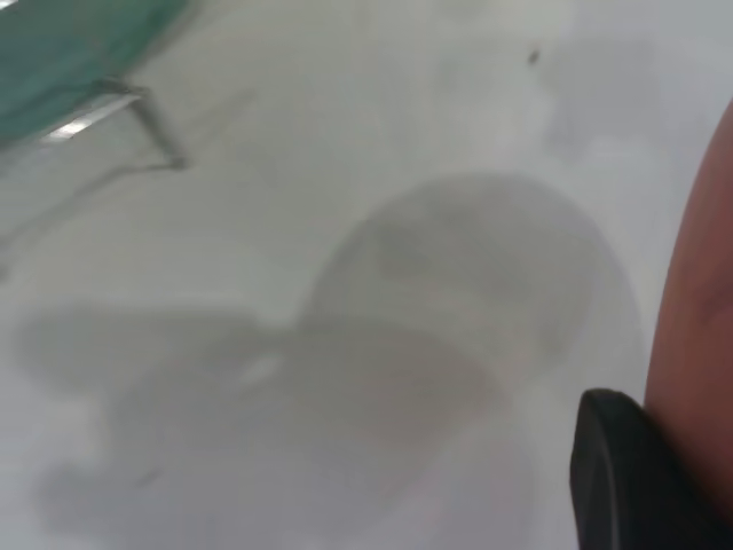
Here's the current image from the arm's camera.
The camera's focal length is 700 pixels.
Depth estimate for the point at 364,375, please. 12.2 inches
I'm wondering how far the point at 154,460 is from the point at 544,527. 7.1 inches
what is distance of the point at 544,527 to the camera 13.0 inches
Can you tell how far the point at 349,284 is from the camera? 12.3 inches
What's the depth of the point at 142,524 in this frame? 11.1 inches
How far away from the viewer does the point at 141,363 sit? 11.2 inches
